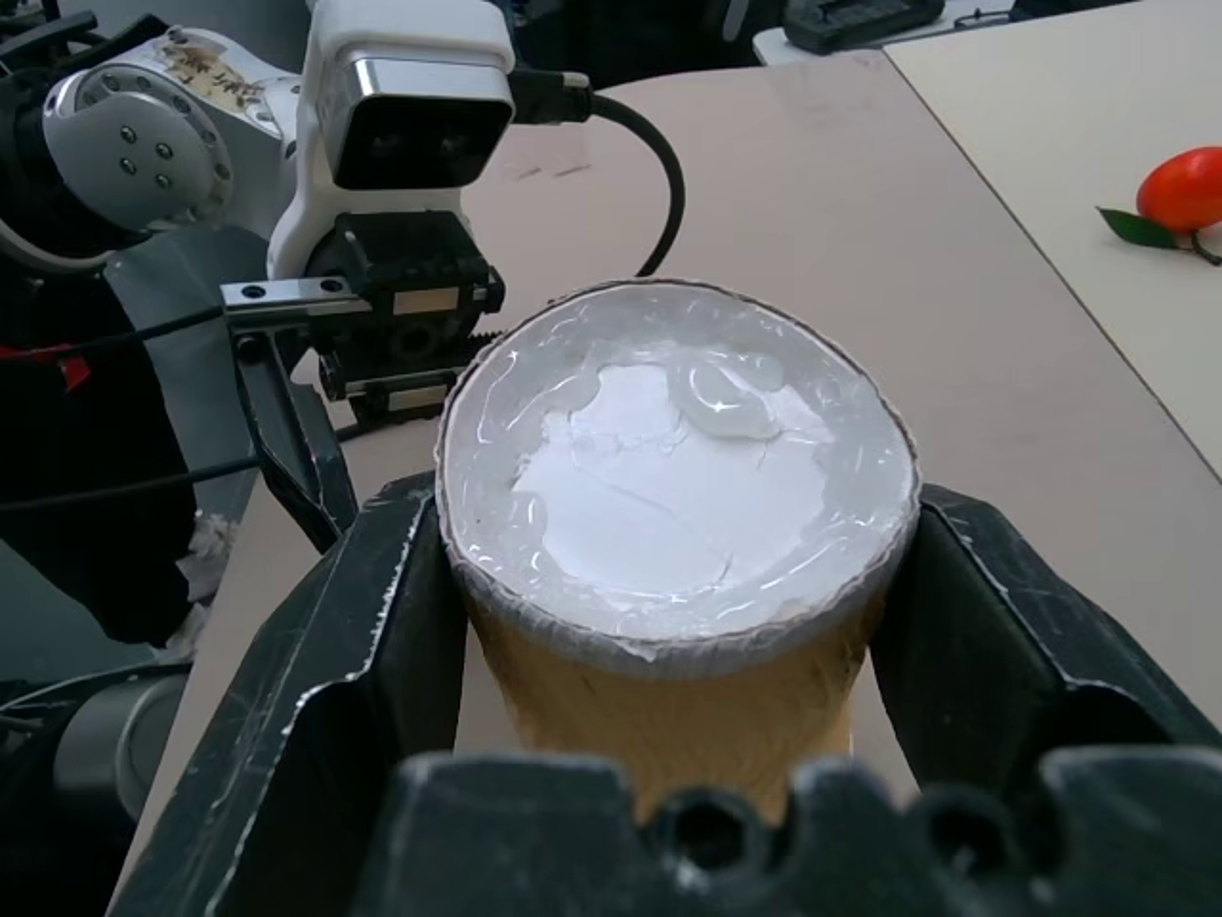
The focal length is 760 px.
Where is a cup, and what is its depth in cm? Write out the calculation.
Location: (680, 486)
Opposite edges: (438, 479), (879, 612)
Span in the image = sqrt((879 - 438)**2 + (612 - 479)**2) = 461 px
Actual span ~ 5.1 cm
Distance from the camera = focal length * actual span / span in the image = 760 * 5.1 / 461 = 8.4 cm
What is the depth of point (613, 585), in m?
0.077
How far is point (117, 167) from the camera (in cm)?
26.5
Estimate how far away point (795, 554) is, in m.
0.078
